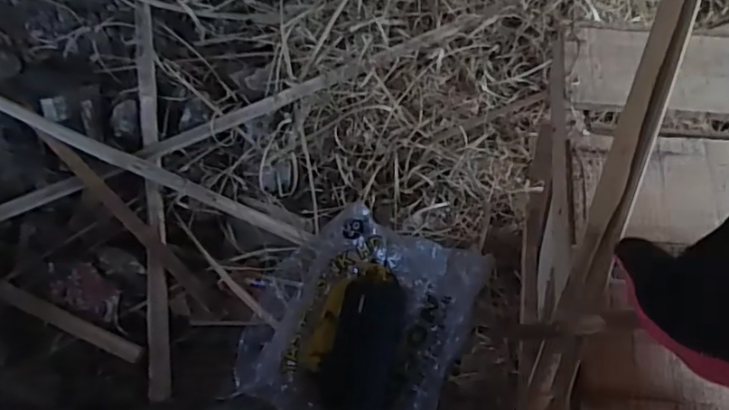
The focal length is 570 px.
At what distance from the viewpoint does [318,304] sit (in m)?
0.73

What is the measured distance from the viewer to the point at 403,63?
0.88m

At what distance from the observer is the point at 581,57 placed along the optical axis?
449 mm

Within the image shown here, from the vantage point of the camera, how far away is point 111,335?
77.3 cm

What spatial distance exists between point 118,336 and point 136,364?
52mm

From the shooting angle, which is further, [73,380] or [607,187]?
[73,380]

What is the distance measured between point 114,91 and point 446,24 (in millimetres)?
543

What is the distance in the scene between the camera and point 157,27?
1033 millimetres

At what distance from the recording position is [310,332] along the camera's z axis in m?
0.72

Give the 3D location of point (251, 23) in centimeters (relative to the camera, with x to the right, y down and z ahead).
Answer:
(-19.0, -31.1, 104.8)

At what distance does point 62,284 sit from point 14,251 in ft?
0.39

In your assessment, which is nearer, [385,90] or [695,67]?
[695,67]

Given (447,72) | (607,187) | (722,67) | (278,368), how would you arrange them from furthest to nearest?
(447,72), (278,368), (722,67), (607,187)

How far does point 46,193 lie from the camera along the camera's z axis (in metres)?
0.91

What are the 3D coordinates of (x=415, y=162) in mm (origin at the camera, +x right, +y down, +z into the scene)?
(77, -62, 838)

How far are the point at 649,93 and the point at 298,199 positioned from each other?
1.934 ft

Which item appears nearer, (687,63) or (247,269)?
(687,63)

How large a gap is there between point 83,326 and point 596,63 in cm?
69.8

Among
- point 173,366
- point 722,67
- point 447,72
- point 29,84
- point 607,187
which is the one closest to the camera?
point 607,187

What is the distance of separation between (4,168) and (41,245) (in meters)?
0.17

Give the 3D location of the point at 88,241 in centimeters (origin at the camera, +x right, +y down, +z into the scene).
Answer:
(-38.1, 5.4, 85.0)

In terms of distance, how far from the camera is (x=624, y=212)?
12.88 inches

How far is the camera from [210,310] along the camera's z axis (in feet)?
2.51
